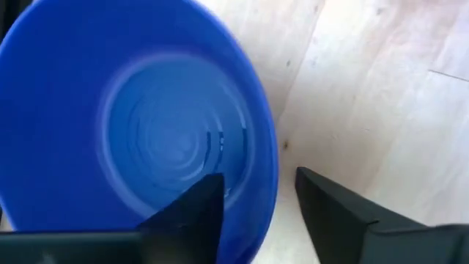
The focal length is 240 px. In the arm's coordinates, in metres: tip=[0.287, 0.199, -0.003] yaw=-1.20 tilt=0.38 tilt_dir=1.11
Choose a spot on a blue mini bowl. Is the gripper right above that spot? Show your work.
Blue mini bowl: at (146, 125)
Where the gripper would land: (258, 175)
Error right in the image ≈ -0.062 m
Error up in the image ≈ 0.023 m
Image right, in the arm's axes = (cos(yaw), sin(yaw)) = (cos(-1.20), sin(-1.20)) = (0.362, -0.932)
Image up, in the arm's axes = (-sin(yaw), cos(yaw)) = (0.932, 0.362)
Move = error right · image right + error up · image up = -0.062 · (0.362, -0.932) + 0.023 · (0.932, 0.362) = (-0.001, 0.066) m
Target = tip + move = (0.287, 0.199) + (-0.001, 0.066) = (0.286, 0.265) m
Distance to move = √((-0.001)² + 0.066²) = 0.066 m
Lined up (within 0.02 m)? 0.066 ≥ 0.02, so no
